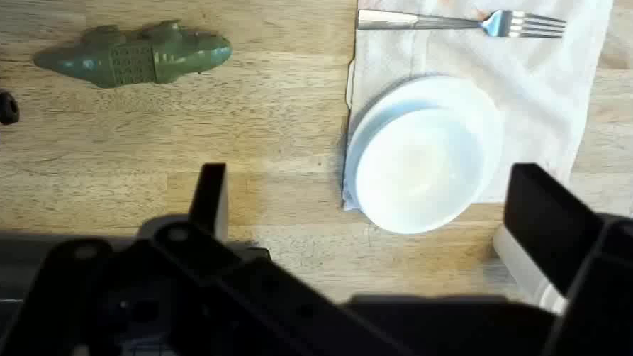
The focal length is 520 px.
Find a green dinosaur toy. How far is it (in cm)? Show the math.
Pixel: (114, 60)
Endpoints: (34, 61), (231, 47)
Apparent size = sqrt((231 - 34)^2 + (61 - 47)^2) = 197 px
Real size: about 16.7 cm
Depth = focal length * real size / apparent size = 520 * 16.7 / 197 = 44.1 cm
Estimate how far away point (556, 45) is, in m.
0.532
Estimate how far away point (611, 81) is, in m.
0.561
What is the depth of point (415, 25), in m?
0.498
